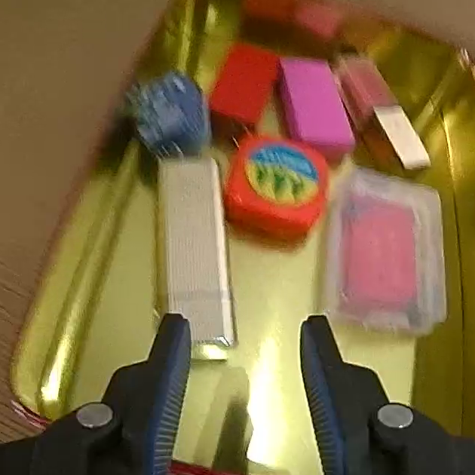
Query: To move the pink insert at (x=385, y=252) toward the frame edge it is already nearest, should the wrist yaw right or left?
Result: Left.
Query: Rotate the picture so its left edge becomes the top. Is the round red tape measure at (x=278, y=188) now above or below the blue patterned block at (x=169, y=113)?
Result: Below.
Query: Splitting the image with a vertical line between the round red tape measure at (x=278, y=188) and the pink insert at (x=385, y=252), is the pink insert at (x=385, y=252) in the right or left part?
Result: Right.
Query: Would it be false to say the pink lipstick-like tube at (x=380, y=111) is to the right of the blue patterned block at (x=169, y=113) from the camera's view?
Result: No.
Query: Which edge of the photo, right or left, is the pink lipstick-like tube at (x=380, y=111) farther from?
Result: Left.
Query: Where should a highlight box go to cover the magenta box at (x=316, y=109), right or left?
Result: Right.
